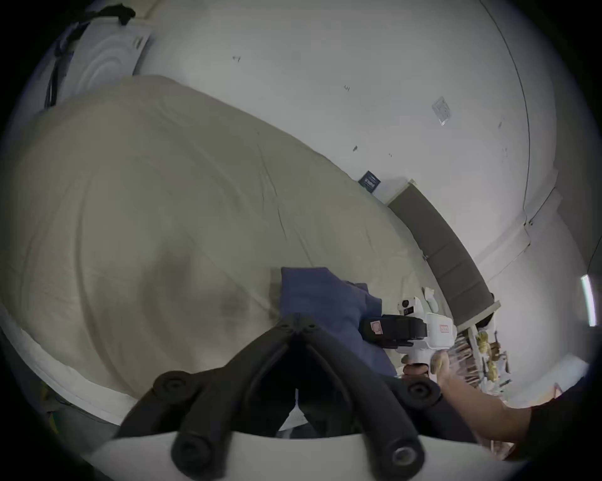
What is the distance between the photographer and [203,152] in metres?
0.318

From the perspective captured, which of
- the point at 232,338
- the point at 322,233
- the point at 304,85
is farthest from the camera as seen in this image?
the point at 304,85

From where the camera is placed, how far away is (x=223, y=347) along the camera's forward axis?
152 mm

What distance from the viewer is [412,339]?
212mm

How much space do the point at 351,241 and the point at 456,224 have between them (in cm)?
196.9

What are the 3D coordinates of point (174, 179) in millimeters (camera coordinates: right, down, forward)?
(-205, -100, 230)

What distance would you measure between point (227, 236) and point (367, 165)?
1.328m

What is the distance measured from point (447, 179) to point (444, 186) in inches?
3.40

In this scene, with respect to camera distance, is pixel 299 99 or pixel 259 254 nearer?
pixel 259 254

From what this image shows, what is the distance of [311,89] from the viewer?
31.88 inches

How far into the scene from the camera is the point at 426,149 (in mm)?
1149

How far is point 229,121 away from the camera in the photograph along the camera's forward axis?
1.756 feet

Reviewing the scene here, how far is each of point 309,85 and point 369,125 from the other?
492 mm

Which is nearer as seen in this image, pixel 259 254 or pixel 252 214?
pixel 259 254

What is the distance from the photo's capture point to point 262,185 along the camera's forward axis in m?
0.379

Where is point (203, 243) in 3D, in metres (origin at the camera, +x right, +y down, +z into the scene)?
(-0.127, 0.003, 0.208)

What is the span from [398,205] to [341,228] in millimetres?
1144

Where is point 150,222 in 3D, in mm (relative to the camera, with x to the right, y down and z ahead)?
(-190, -24, 170)

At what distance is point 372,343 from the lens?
235 millimetres

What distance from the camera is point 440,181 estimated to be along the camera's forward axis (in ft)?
4.630

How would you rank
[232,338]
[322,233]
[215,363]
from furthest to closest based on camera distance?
[322,233]
[232,338]
[215,363]

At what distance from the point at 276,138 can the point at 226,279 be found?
0.729 m

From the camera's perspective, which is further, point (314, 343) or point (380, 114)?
point (380, 114)
